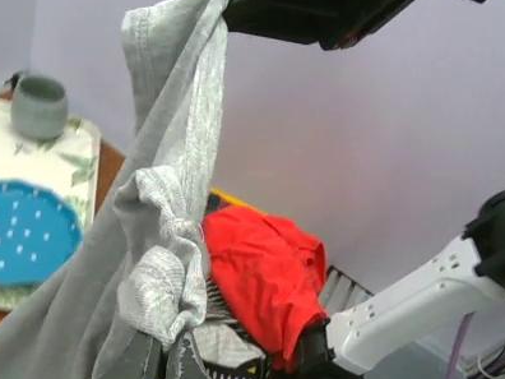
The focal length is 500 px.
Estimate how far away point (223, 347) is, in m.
0.644
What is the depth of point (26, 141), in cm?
87.1
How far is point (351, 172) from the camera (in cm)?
79.7
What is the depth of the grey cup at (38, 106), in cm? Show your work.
Real size ≈ 11.8 cm
Endpoints: (38, 74), (40, 142)
Apparent size = √((40 - 38)² + (142 - 74)²) = 68 px
Distance from the camera = focal length × real size / apparent size = 500 × 11.8 / 68 = 86.8 cm
